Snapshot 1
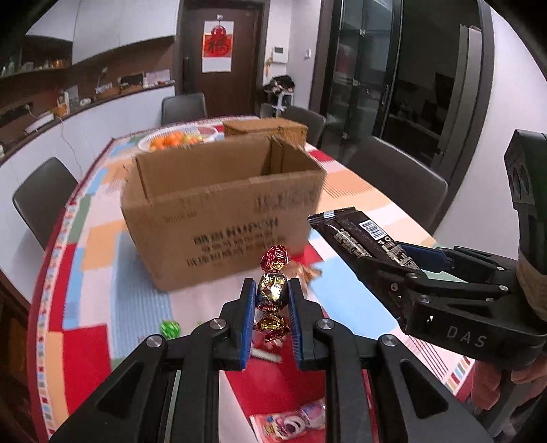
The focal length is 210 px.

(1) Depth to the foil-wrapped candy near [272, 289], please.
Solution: roughly 10.9 centimetres
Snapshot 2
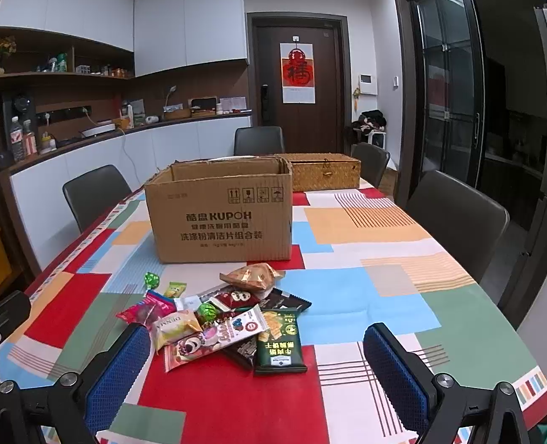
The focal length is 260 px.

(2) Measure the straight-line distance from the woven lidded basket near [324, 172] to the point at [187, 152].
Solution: roughly 171.2 centimetres
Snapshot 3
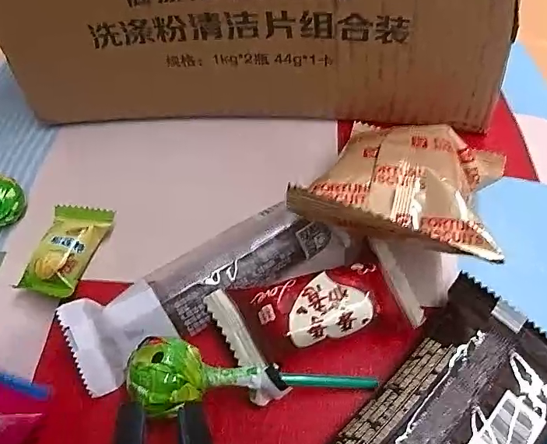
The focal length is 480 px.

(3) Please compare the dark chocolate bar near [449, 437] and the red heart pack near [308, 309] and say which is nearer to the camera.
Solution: the dark chocolate bar
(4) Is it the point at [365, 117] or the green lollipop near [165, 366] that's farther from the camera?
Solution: the point at [365, 117]
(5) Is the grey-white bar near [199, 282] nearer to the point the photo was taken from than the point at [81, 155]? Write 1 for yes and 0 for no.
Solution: 1
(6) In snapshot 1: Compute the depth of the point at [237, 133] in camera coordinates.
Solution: roughly 56.2 centimetres
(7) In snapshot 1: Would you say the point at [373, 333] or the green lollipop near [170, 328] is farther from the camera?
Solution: the point at [373, 333]
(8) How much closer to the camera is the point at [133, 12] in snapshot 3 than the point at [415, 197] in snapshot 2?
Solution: 54.7 centimetres
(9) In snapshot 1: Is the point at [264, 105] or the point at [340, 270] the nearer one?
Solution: the point at [340, 270]
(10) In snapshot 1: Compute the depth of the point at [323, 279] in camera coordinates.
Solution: roughly 30.3 centimetres
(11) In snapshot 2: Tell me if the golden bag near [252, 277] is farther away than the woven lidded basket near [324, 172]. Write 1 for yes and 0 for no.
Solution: 0
